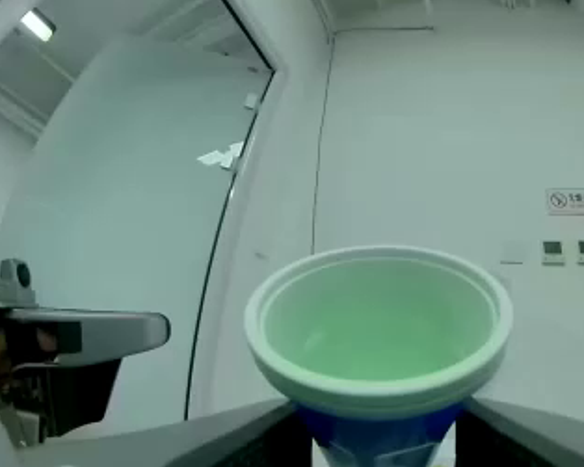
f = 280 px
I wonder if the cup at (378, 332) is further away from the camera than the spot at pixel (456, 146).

no

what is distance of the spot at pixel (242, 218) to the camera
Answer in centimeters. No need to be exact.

Seen from the camera, the spot at pixel (242, 218) lies at a depth of 125 cm.

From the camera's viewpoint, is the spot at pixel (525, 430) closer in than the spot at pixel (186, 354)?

yes

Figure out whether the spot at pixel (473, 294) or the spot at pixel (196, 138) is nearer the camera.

Between the spot at pixel (196, 138) and the spot at pixel (473, 294), the one more in the foreground is the spot at pixel (473, 294).

